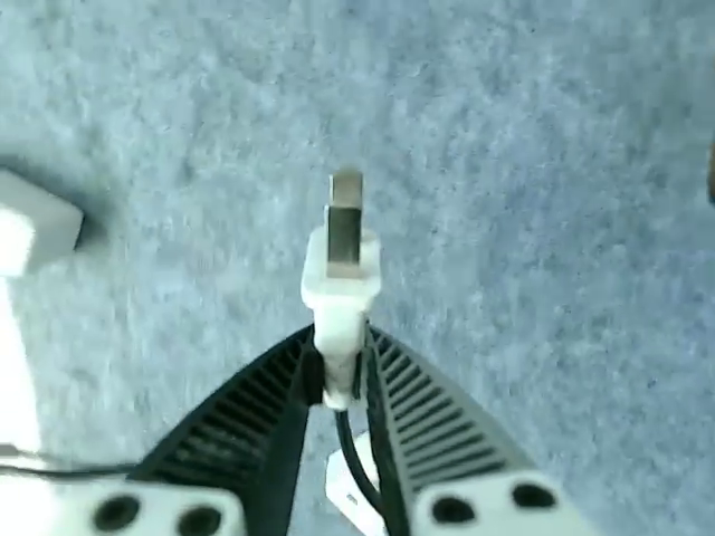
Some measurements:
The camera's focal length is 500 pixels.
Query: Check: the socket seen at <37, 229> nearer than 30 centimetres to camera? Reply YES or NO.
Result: YES
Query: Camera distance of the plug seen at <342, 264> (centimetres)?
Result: 11.0 centimetres
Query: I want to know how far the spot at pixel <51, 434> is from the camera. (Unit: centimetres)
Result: 23.2 centimetres
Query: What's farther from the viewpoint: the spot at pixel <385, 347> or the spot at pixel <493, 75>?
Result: The spot at pixel <493, 75>
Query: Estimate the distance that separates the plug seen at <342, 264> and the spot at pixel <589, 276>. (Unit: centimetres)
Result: 10.7 centimetres
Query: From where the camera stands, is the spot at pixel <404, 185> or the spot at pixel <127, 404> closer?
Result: The spot at pixel <404, 185>
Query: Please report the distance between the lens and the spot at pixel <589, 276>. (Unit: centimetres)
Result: 17.6 centimetres
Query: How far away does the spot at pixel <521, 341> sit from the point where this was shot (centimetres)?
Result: 18.7 centimetres
